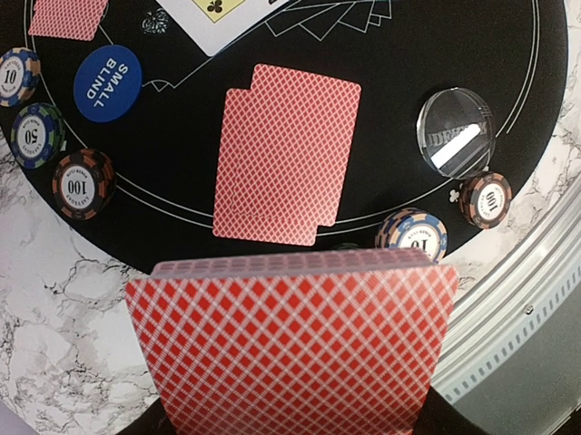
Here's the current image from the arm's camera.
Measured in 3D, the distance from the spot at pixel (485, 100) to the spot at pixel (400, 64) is 7.0 cm.
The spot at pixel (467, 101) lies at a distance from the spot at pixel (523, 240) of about 13.5 cm.
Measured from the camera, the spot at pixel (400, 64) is 16.4 cm away.
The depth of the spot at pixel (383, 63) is 16.3 cm.
